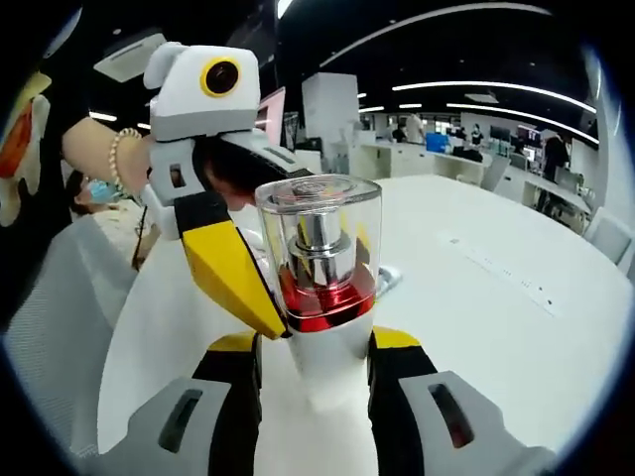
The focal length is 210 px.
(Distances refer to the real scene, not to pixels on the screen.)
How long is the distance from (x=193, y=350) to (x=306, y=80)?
5.397 meters

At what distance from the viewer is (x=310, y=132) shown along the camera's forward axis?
14.416 feet

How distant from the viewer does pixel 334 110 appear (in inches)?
159.37

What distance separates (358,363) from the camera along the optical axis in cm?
8.7

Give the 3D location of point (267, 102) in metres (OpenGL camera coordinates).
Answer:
(-0.186, 0.548, -0.698)

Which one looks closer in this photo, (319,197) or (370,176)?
(319,197)

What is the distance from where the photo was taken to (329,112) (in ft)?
13.260

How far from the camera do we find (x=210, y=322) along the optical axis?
22.2 centimetres

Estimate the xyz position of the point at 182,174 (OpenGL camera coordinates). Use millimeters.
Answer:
(-73, 36, -95)

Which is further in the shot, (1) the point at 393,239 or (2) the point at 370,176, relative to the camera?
(2) the point at 370,176

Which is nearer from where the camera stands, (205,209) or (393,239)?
(205,209)

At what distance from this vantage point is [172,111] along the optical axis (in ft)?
0.282

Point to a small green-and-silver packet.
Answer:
(382,280)

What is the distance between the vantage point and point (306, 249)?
0.063m

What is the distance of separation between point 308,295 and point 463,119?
6300 mm

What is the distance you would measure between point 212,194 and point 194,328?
0.207 m

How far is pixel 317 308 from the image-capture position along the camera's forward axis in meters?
0.070

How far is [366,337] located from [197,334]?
0.698ft
